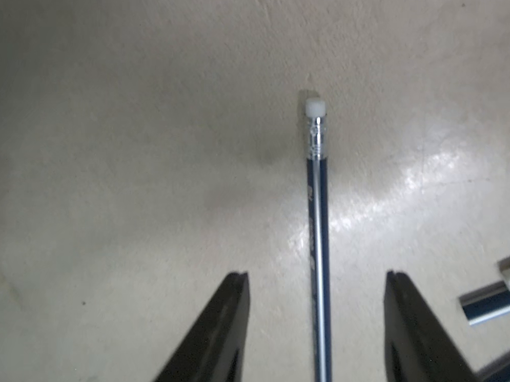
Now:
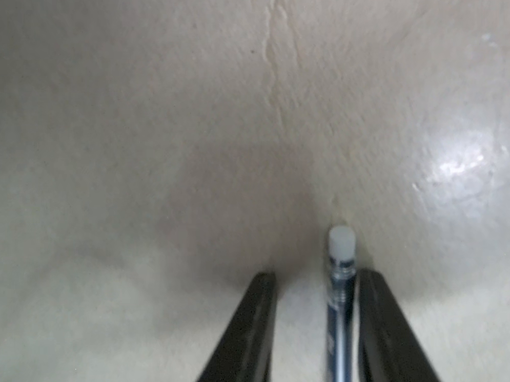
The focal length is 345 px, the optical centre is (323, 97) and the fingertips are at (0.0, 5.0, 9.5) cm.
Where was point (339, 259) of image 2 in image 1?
[314, 117]
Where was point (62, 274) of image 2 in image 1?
[100, 152]
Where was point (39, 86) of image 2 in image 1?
out of view
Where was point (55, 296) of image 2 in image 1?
[95, 172]
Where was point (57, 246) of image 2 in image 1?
[97, 128]
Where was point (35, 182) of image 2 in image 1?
[82, 74]
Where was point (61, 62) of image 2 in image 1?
out of view
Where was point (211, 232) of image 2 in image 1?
[217, 109]
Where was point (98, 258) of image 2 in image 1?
[129, 137]
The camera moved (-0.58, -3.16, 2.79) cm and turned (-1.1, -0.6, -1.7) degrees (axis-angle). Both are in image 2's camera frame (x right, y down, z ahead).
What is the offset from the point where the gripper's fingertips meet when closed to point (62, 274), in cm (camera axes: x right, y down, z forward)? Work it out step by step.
Match in image 1: (100, 152)
Lens distortion: small
With the camera's turn undone = (100, 152) rotated by (1.1, 0.6, 1.7) degrees = (104, 138)
Shift in y = 138 - 274 = -136 px
Pixels from centre = 138 - 97 = 41 px
Depth = (focal length * move down - pixels from centre * move ahead) / shift = (345 * (-3.16) - 41 * 2.79) / (-136) = (-1090.2 - 114.39) / (-136) = -1204.59 / (-136) = 8.9 cm
Right of the camera: about -6.8 cm
Down from the camera: about 4.3 cm
From the fingertips = (right, down, depth) - fingertips = (-6.8, 4.3, 8.9) - (0.0, 5.0, 9.5) = (-6.8, -0.7, -0.6) cm
Between the fingers? no
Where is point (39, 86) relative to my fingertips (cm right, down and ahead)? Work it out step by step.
Match in image 1: out of view, so can't triangulate
Depth by eye: about 8.0 cm
Right of the camera = (x - centre x) * depth / focal length = (39 - 323) * 8.0 / 345 = -6.6 cm
Down from the camera = (y - centre y) * depth / focal length = (86 - 97) * 8.0 / 345 = -0.3 cm
From the fingertips = (right, down, depth) - fingertips = (-6.6, -0.3, 8.0) - (0.0, 5.0, 9.5) = (-6.6, -5.3, -1.5) cm
Between the fingers? no
